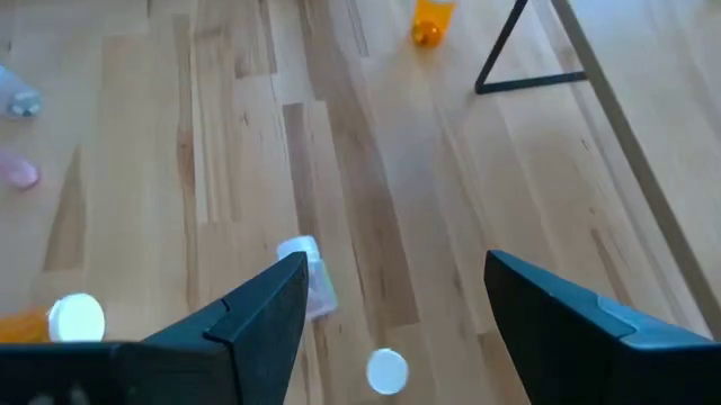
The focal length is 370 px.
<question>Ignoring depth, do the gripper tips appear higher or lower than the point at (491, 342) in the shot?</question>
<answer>higher</answer>
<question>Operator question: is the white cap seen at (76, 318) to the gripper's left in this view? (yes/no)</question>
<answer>yes</answer>
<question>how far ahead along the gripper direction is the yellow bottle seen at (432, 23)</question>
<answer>33.4 cm</answer>
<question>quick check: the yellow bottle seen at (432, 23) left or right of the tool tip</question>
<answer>right</answer>
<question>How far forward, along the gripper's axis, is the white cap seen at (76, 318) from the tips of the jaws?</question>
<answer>12.3 cm</answer>
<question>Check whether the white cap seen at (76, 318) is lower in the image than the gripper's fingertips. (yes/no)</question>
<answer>yes</answer>
